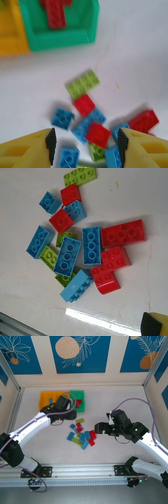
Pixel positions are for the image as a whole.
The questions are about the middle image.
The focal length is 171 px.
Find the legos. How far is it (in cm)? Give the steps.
Location: (71, 248)
Edge pixels: (61, 274), (73, 239)
Apparent size = sqrt((73 - 61)**2 + (274 - 239)**2) = 37 px
Actual size ~ 6.4 cm
Depth = focal length * actual size / apparent size = 171 * 6.4 / 37 = 29.6 cm
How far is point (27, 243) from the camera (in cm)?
39.7
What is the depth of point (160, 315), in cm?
8.5
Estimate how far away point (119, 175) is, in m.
0.29
